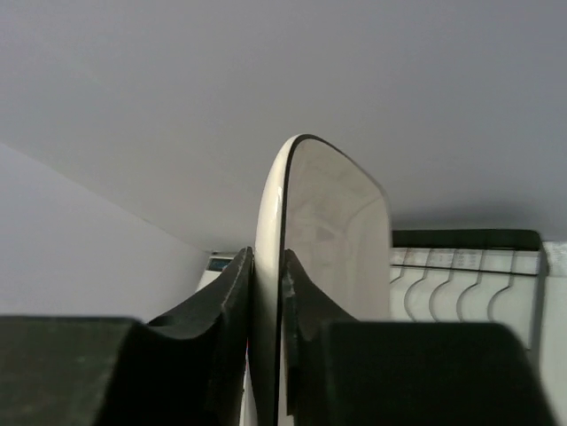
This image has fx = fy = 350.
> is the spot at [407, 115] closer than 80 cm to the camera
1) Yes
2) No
1) Yes
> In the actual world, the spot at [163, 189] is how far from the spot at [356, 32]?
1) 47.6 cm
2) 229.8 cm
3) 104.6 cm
1) 47.6 cm
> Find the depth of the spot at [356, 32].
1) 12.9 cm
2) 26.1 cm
2) 26.1 cm
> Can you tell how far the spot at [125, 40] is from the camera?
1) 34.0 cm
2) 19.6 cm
1) 34.0 cm
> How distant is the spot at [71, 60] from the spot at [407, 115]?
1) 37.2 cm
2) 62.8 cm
1) 37.2 cm
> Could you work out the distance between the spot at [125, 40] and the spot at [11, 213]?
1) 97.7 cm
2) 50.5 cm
2) 50.5 cm
